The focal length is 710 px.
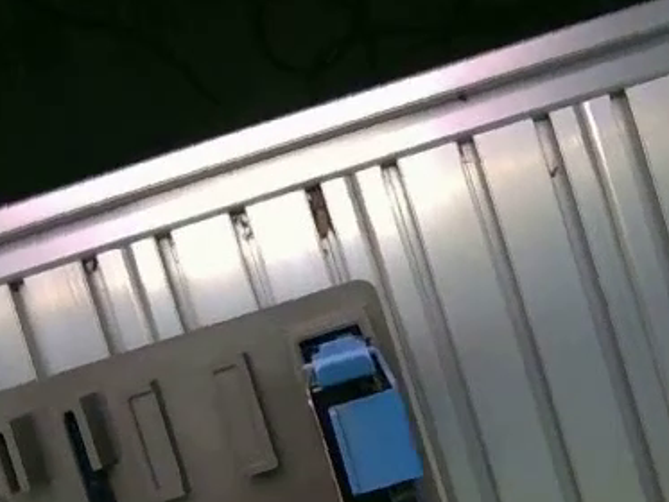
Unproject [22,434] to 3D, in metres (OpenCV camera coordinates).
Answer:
(-0.150, 0.088, 0.332)

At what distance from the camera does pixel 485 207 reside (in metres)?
0.37

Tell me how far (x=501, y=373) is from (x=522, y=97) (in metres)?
0.14

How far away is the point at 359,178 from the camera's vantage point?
1.194 ft

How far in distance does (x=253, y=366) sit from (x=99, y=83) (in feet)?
3.27

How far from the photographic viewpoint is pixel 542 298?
14.16 inches

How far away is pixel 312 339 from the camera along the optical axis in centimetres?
31.6

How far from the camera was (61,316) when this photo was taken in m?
0.36

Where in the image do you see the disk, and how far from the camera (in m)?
(368, 432), 0.197 m

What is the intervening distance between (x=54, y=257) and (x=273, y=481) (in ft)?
0.52

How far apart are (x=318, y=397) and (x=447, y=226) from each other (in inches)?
7.15

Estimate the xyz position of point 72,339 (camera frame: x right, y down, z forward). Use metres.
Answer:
(-0.134, 0.045, 0.358)

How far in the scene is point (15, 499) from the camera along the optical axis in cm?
34.5

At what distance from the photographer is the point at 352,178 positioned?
366 mm

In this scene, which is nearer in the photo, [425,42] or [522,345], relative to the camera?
[522,345]

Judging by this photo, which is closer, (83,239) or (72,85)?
(83,239)

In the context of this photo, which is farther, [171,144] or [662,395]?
[171,144]

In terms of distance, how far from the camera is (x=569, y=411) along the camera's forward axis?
0.35 meters
